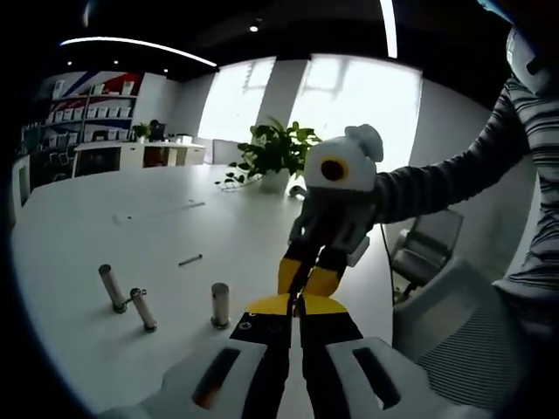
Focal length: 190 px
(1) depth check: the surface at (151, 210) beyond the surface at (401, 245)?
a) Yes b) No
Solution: b
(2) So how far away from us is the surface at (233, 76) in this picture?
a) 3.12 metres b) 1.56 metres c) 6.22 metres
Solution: a
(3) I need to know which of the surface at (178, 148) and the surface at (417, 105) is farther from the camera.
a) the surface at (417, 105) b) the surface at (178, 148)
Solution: b
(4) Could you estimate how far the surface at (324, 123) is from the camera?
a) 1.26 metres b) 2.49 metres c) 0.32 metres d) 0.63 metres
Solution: b
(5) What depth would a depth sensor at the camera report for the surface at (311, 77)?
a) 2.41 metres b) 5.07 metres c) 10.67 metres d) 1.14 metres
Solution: a
